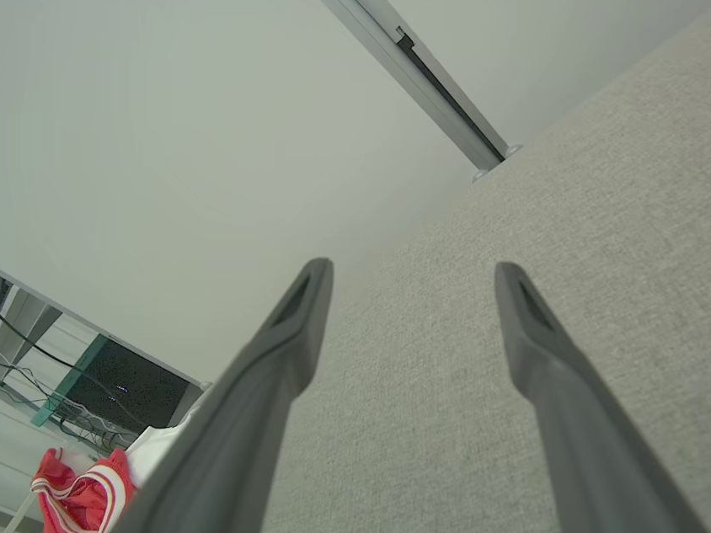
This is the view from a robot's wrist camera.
the camera and the spot at pixel (x=217, y=11) more than 0.34 m apart? (Y/N) Y
distance camera the spot at pixel (x=432, y=407) about 0.239 m
At what distance from the camera does the spot at pixel (x=135, y=407) appear? about 2.110 m
distance camera the spot at pixel (x=580, y=13) about 0.511 m
Estimate the distance that separates the spot at pixel (x=432, y=407) and the spot at pixel (x=580, y=13). about 0.578 m
Q: distance between the spot at pixel (x=217, y=11) and the spot at pixel (x=0, y=522)? about 3.118 m
